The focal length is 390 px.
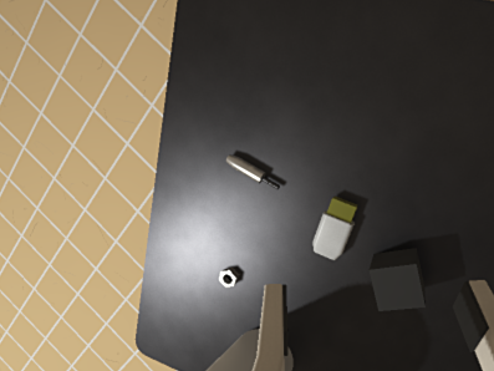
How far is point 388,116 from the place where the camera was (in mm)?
241

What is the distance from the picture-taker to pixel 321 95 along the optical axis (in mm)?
255

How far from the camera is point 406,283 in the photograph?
0.745ft

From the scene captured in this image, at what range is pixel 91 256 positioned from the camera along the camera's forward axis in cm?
36.8

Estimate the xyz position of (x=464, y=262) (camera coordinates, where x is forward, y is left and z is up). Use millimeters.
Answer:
(237, -140, -49)

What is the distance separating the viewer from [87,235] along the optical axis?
1.197ft

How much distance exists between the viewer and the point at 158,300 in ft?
1.129

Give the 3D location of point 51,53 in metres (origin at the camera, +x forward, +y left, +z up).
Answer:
(0.339, 0.153, 0.103)

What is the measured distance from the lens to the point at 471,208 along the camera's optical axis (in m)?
0.230

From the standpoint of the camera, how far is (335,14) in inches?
9.57

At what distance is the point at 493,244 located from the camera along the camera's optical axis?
229mm
